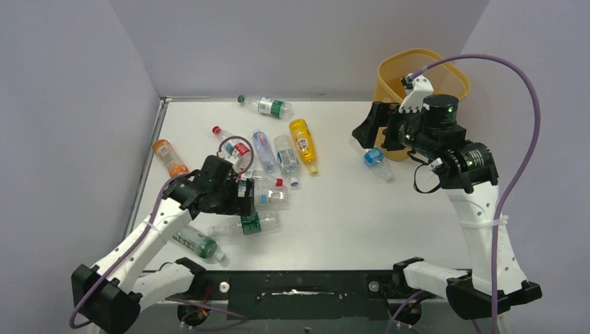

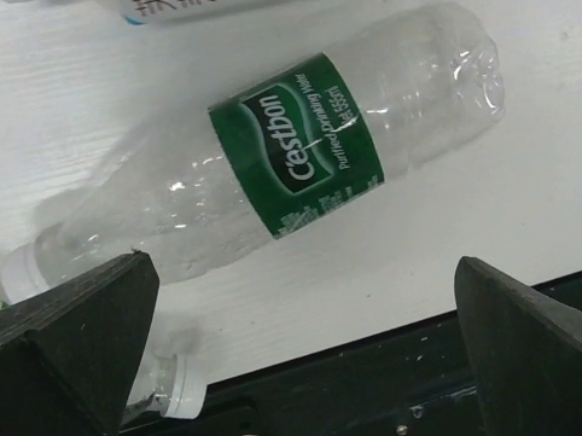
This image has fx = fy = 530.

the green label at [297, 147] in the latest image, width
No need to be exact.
5 centimetres.

